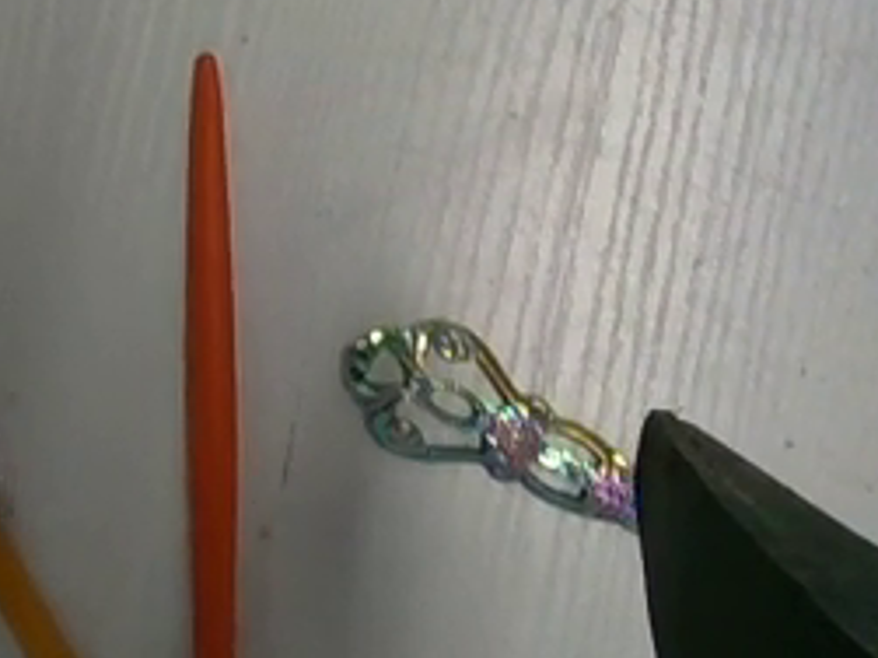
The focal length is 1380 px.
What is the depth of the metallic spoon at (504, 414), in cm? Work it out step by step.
True size ≈ 5.5 cm
Edge pixels: (341, 360), (626, 455)
Size in the image = √((626 - 341)² + (455 - 360)²) = 300 px
Depth = focal length × true size / size in the image = 1380 × 5.5 / 300 = 25.3 cm
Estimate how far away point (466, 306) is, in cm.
25.1
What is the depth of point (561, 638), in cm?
25.5
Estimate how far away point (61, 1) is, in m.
0.245
